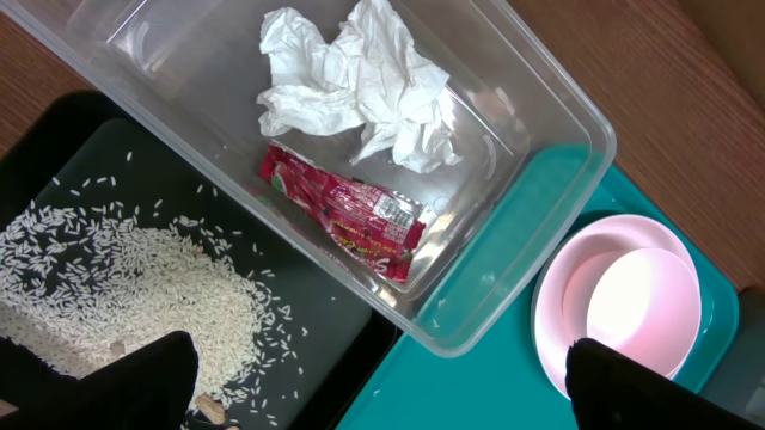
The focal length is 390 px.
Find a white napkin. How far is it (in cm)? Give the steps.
Position in the image: (352, 83)
Edges: (273, 86), (444, 86)
Size in the image = 444 - 273 = 171 px
Physical size ~ 11.9 cm
Depth = focal length * physical size / size in the image = 390 * 11.9 / 171 = 27.1 cm
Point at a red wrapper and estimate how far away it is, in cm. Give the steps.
Position in the image: (367, 216)
Edges: (260, 167), (414, 248)
Size in the image = sqrt((414 - 260)**2 + (248 - 167)**2) = 174 px
Physical size ~ 13.0 cm
Depth = focal length * physical size / size in the image = 390 * 13.0 / 174 = 29.1 cm
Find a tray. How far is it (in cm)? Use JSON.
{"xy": [495, 393], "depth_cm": 35.8}
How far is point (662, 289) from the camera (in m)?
0.372
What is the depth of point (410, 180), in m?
0.321
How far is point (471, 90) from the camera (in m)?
0.326
